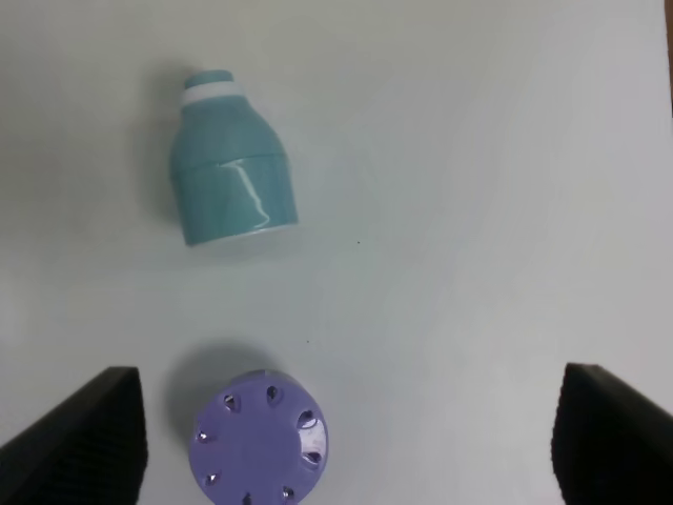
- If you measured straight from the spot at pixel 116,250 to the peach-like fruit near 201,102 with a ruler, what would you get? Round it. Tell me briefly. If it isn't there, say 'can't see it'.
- can't see it
- what depth is the container near 260,443 at
Round it. Tell me briefly. If it isn't there, say 'can't see it'.
- It's 35 cm away.
- Compute the depth of the spot at pixel 562,276 in camera coordinates. Round it. Tell me briefly.
- It's roughly 42 cm from the lens.
